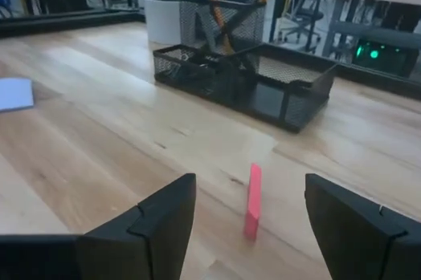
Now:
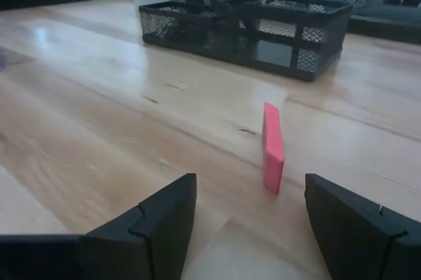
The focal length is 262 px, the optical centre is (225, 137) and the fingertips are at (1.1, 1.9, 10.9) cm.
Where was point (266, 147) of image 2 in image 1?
[248, 204]
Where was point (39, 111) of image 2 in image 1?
[70, 154]
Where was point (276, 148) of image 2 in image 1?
[255, 207]
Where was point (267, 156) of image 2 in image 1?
[248, 212]
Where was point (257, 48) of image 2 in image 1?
[254, 93]
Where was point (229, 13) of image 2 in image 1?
[230, 68]
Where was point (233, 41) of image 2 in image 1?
[233, 88]
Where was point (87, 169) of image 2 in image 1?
[111, 211]
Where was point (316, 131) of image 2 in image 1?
[294, 184]
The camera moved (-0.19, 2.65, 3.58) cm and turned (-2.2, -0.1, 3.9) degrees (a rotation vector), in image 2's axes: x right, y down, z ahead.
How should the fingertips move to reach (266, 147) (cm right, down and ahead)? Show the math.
In image 1: (248, 204)
Lens distortion: small
Corrected for the turn = (248, 204) rotated by (2.2, 0.1, -3.9) degrees = (252, 192)
Parallax in y = 192 − 147 = 45 px
Pixels from centre = 192 − 137 = 55 px
Depth = (focal length × move down − pixels from centre × move ahead) ÷ parallax = (262 × 2.65 − 55 × 3.58) ÷ 45 = (694.3 − 196.9) ÷ 45 = 497.4 ÷ 45 = 11.1 cm
Right of the camera = (x − centre x) × depth ÷ focal length = (266 − 225) × 11.1 ÷ 262 = 1.7 cm
Down from the camera = (y − centre y) × depth ÷ focal length = (147 − 137) × 11.1 ÷ 262 = 0.4 cm
Offset = (right, down, depth) − fingertips = (1.7, 0.4, 11.1) − (1.1, 1.9, 10.9) = (0.6, -1.5, 0.2) cm
Between the fingers? maybe
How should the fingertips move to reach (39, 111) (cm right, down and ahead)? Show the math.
In image 1: (70, 154)
Lens distortion: small
Corrected for the turn = (70, 154) rotated by (2.2, 0.1, -3.9) degrees = (72, 154)
Parallax in y = 154 − 111 = 43 px
Pixels from centre = 154 − 137 = 17 px
Depth = (focal length × move down − pixels from centre × move ahead) ÷ parallax = (262 × 2.65 − 17 × 3.58) ÷ 43 = (694.3 − 60.86) ÷ 43 = 633.44 ÷ 43 = 14.7 cm
Right of the camera ≈ -10.6 cm
Down from the camera ≈ -1.5 cm
Offset = (right, down, depth) − fingertips = (-10.6, -1.5, 14.7) − (1.1, 1.9, 10.9) = (-11.7, -3.4, 3.8) cm
Between the fingers? no
